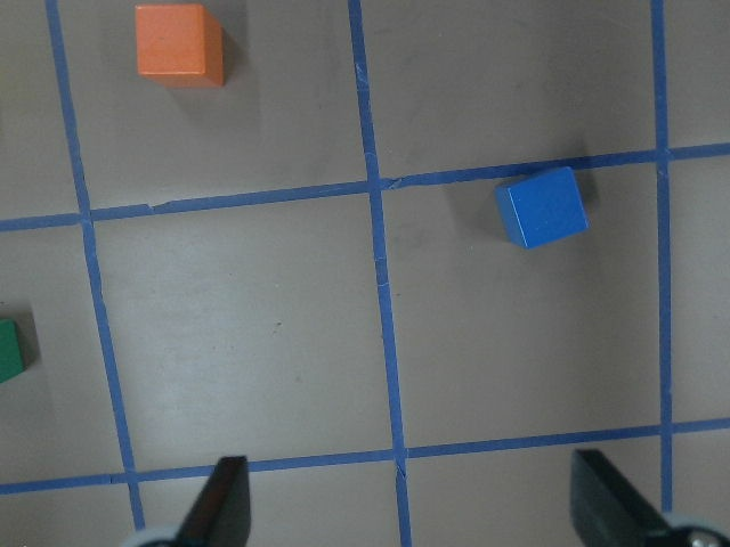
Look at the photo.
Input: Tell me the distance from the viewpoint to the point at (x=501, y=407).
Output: Roughly 0.470 m.
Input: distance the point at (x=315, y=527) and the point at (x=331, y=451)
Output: I'd say 0.076 m.
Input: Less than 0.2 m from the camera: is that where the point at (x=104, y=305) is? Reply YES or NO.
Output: NO
